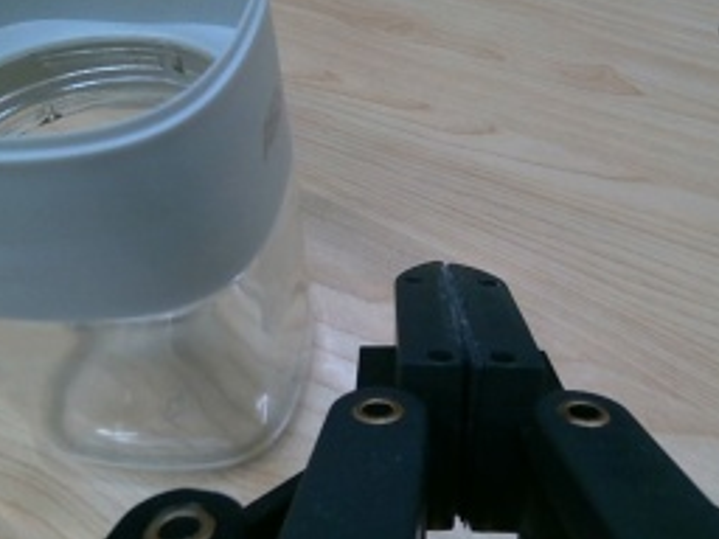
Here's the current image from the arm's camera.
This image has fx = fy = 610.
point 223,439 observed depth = 0.169 metres
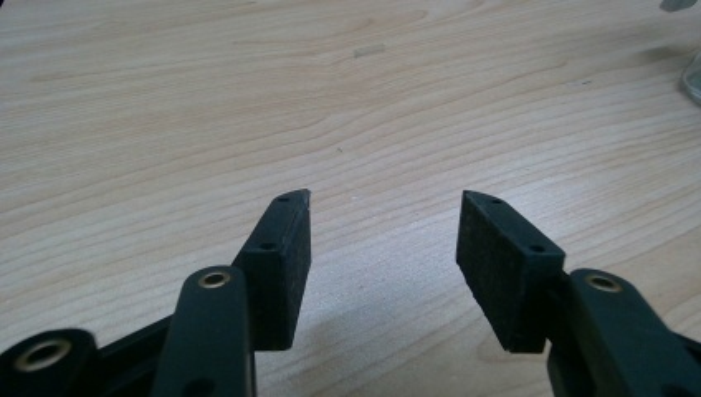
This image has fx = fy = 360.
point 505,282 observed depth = 0.082 metres
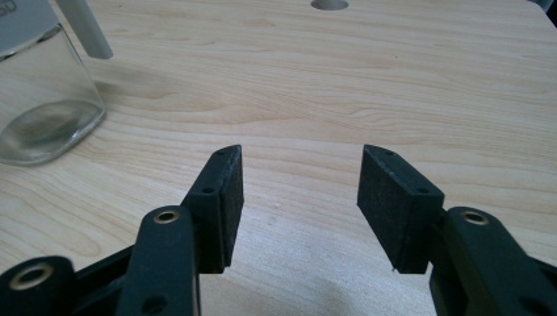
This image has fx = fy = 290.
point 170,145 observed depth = 0.197 metres
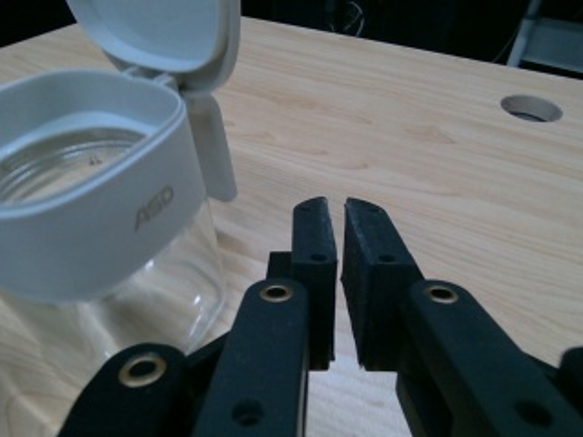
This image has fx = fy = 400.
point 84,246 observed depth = 0.111 metres
